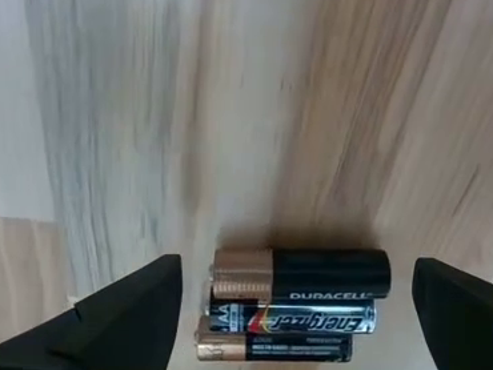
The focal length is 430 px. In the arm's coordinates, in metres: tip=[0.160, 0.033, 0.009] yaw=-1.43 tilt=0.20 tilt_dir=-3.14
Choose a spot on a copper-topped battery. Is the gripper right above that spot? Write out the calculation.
Copper-topped battery: pixel (240, 269)
Where the gripper would land: (300, 266)
Error right in the image ~ -0.016 m
Error up in the image ~ -0.003 m
Image right, in the arm's axes = (cos(yaw), sin(yaw)) = (cos(-1.43), sin(-1.43)) = (0.140, -0.990)
Image up, in the arm's axes = (-sin(yaw), cos(yaw)) = (0.990, 0.140)
Move = error right * image right + error up * image up = -0.016 * (0.140, -0.990) + (-0.003) * (0.990, 0.140) = (-0.005, 0.015) m
Goal = tip + move = (0.160, 0.033) + (-0.005, 0.015) = (0.155, 0.048) m
Distance to move = sqrt((-0.005)**2 + 0.015**2) = 0.016 m
Lined up (within 0.02 m)? 0.016 < 0.02, so yes
